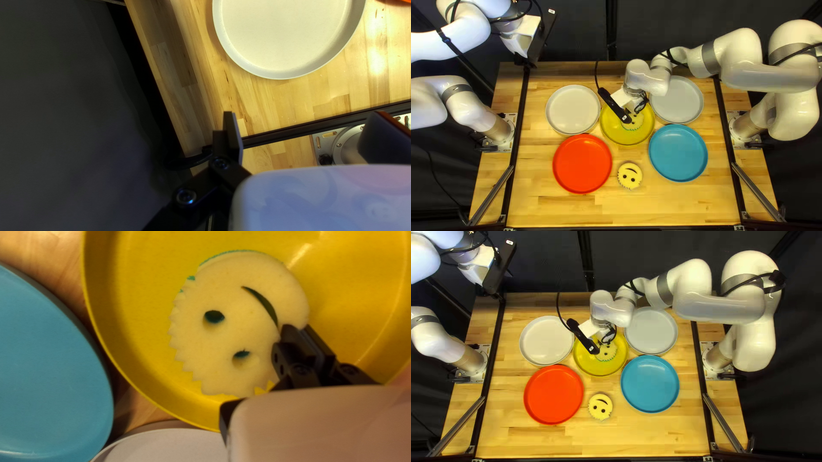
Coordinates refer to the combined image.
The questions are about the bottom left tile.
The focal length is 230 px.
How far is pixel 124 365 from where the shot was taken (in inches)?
7.50

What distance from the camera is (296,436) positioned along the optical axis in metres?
0.064

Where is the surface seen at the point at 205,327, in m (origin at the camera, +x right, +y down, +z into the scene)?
(0.001, -0.012, 0.155)

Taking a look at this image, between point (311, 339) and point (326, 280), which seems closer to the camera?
point (311, 339)

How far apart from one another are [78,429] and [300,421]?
0.842 feet

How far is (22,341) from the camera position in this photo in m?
0.204

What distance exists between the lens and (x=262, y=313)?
0.147 metres

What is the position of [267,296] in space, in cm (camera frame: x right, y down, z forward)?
(4.1, -3.0, 14.3)

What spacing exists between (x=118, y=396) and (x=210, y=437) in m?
0.108

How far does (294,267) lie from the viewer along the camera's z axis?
169 mm

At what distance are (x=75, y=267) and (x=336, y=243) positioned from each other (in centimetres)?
19.4

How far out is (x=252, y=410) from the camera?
7.3 centimetres

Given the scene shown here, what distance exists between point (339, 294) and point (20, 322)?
26.5 cm

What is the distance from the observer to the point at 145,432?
0.219 metres

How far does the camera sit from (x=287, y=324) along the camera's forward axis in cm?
14.8

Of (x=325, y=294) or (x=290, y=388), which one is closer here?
(x=290, y=388)

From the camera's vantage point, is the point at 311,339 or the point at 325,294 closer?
the point at 311,339
